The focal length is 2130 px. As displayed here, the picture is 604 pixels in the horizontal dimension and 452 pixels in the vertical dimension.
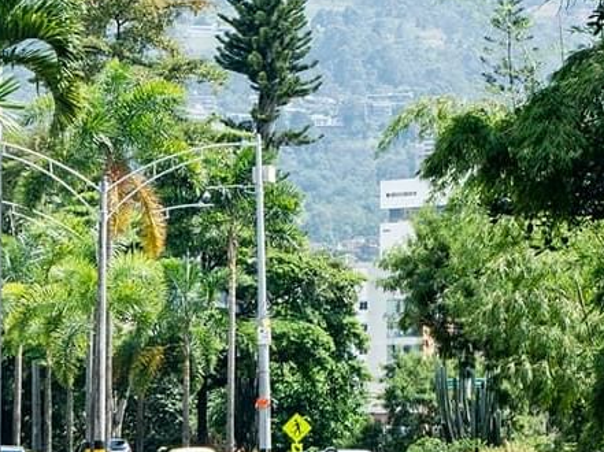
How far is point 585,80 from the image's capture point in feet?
91.5

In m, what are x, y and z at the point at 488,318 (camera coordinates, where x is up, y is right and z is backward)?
(-2.33, 4.68, -53.74)

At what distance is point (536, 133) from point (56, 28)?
25.0 ft

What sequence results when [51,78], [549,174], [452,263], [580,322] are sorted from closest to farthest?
[51,78]
[549,174]
[580,322]
[452,263]

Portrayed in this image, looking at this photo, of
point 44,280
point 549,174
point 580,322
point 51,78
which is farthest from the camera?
point 44,280

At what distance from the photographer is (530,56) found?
61.8m

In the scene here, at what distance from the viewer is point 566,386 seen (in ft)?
172

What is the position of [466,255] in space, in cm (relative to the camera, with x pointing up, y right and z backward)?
(-82, 456, -5931)

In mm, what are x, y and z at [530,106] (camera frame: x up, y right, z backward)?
(1603, 3062, -28714)

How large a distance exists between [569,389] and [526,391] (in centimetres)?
255

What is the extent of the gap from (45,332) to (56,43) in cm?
4961

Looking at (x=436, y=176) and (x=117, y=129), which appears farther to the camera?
(x=117, y=129)

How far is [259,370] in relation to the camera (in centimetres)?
7262

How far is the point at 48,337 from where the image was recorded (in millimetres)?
72211

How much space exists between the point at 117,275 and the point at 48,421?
7.26 m

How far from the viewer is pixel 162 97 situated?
70202mm

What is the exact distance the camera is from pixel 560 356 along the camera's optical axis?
5249 cm

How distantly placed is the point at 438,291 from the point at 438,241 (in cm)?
161

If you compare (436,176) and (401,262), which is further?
(401,262)

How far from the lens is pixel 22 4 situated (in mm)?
22964

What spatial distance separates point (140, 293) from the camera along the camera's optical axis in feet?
236

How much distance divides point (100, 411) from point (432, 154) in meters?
20.9
